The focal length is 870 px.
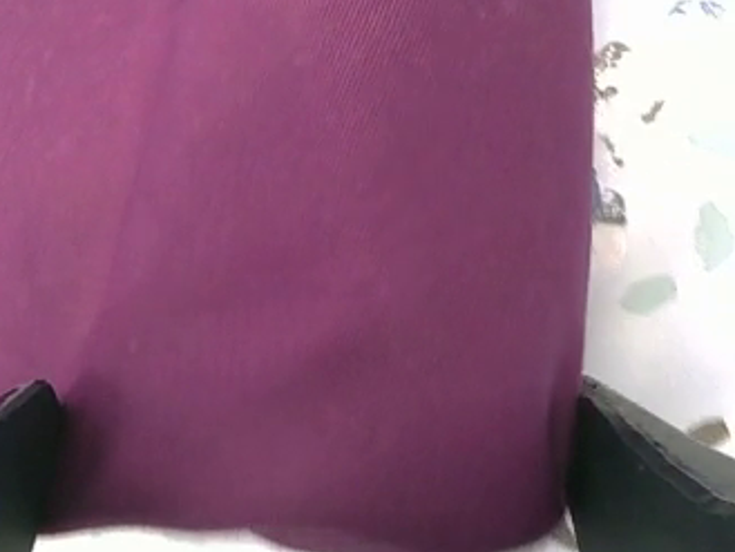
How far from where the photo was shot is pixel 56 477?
145 millimetres

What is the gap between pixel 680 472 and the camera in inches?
4.02

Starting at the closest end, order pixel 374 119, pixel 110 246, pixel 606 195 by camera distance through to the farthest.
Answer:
pixel 374 119 → pixel 110 246 → pixel 606 195

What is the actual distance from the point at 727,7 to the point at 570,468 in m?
0.103

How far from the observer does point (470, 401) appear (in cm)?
12.7

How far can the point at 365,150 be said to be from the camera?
0.121 meters

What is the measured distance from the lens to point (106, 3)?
0.154 m

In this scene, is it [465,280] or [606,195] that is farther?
[606,195]

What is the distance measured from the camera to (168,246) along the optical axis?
130mm

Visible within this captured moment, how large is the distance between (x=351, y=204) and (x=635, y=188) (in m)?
0.085

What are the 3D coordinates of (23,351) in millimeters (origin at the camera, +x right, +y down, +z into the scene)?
(-62, 14, 157)

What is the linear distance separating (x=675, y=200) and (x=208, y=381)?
0.349 ft

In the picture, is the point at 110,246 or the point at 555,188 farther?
the point at 110,246

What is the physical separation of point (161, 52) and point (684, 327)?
11.6cm

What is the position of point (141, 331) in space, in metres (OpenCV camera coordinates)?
(-0.034, 0.008, 0.133)

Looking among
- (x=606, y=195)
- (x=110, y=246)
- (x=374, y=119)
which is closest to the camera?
(x=374, y=119)

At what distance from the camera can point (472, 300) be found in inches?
4.95

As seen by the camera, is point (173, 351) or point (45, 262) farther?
point (45, 262)

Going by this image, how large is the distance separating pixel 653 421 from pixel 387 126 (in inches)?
2.19

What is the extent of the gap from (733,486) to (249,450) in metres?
0.066

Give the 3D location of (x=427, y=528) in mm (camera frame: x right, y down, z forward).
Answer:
(9, 37, 129)

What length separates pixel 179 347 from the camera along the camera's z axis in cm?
13.0

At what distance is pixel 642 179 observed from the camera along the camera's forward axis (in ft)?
0.600
